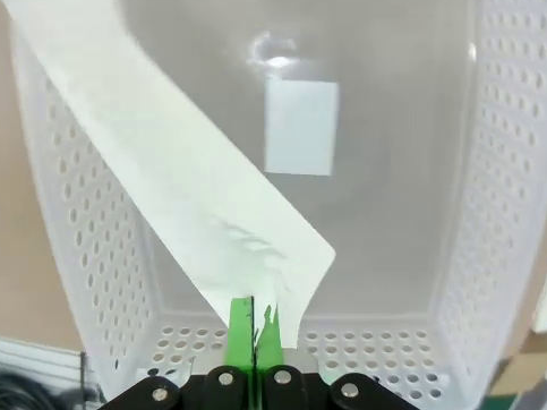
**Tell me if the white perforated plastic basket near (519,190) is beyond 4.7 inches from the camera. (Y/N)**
Y

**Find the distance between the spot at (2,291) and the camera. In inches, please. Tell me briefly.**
10.9 inches from the camera.

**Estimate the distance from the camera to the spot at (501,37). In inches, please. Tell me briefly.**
6.3 inches or so.

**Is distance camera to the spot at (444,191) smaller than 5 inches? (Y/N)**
N

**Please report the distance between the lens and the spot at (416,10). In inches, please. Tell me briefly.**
7.1 inches or so.

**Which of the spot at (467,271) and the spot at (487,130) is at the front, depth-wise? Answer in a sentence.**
It's the spot at (487,130).

